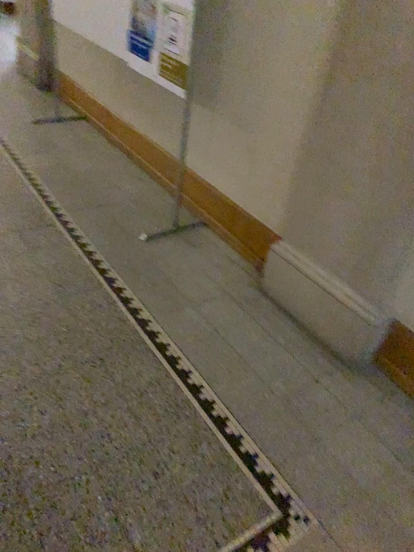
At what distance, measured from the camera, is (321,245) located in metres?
1.89

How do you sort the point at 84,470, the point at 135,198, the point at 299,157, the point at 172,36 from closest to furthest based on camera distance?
the point at 84,470 → the point at 299,157 → the point at 172,36 → the point at 135,198

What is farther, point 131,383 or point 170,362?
point 170,362

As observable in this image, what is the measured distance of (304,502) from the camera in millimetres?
1395

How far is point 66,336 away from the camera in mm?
1812

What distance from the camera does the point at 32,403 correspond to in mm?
1549

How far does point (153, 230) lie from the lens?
99.2 inches

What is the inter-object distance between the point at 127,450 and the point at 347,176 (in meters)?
1.23

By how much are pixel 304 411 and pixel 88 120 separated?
2.97m

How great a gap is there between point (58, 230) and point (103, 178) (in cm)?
68

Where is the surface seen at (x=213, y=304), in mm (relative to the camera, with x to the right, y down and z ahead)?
(33, 156, 2100)

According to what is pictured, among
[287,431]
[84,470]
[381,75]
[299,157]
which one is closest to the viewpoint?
[84,470]

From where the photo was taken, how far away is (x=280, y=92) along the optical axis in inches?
79.0

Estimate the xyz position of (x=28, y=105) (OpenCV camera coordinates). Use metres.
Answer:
(-1.52, -1.40, 3.88)

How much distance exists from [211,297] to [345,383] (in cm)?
70

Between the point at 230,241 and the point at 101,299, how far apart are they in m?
0.83

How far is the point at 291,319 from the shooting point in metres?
2.09

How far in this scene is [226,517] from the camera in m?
1.33

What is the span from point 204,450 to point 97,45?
242 centimetres

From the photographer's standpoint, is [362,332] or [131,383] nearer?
[131,383]

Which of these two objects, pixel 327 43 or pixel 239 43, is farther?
pixel 239 43

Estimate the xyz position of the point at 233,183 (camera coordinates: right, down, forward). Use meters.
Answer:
(0.14, -0.46, 2.44)

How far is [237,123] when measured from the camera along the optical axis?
2.30 metres
